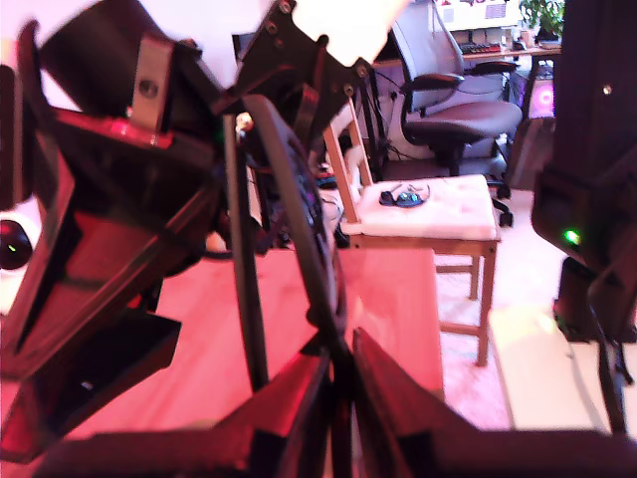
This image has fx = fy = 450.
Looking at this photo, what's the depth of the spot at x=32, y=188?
Roughly 20.8cm from the viewpoint.
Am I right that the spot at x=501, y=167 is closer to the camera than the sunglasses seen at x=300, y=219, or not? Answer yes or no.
No.
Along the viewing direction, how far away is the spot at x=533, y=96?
297.4cm from the camera.
